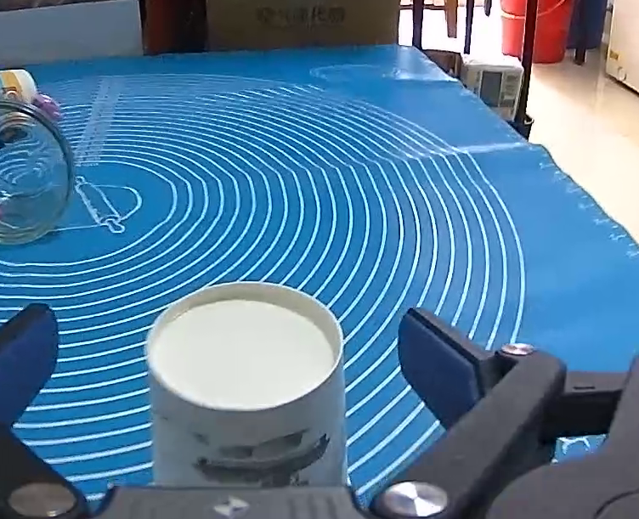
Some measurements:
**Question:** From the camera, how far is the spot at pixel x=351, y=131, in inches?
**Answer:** 19.1

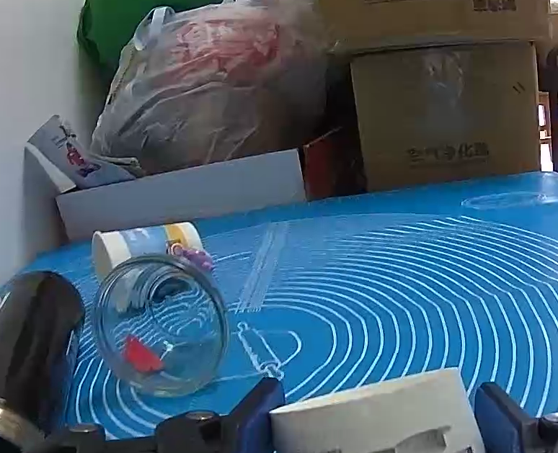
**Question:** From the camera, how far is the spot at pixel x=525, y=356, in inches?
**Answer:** 10.3

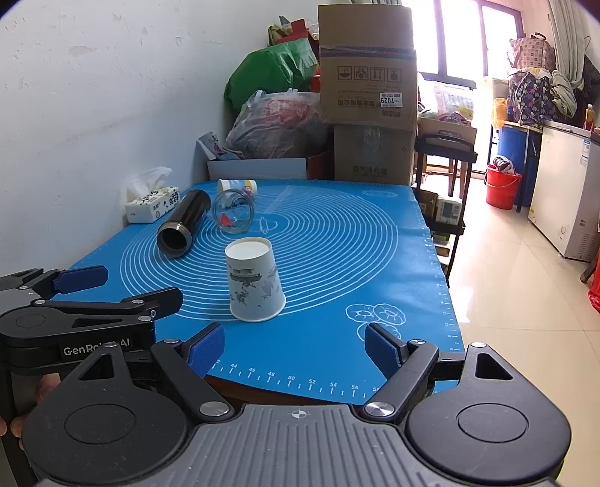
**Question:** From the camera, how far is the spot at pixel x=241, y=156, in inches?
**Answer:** 33.1

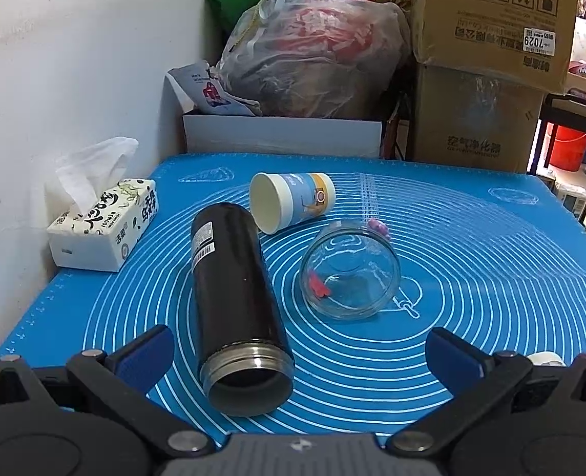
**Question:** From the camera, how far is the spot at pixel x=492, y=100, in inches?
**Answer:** 23.2

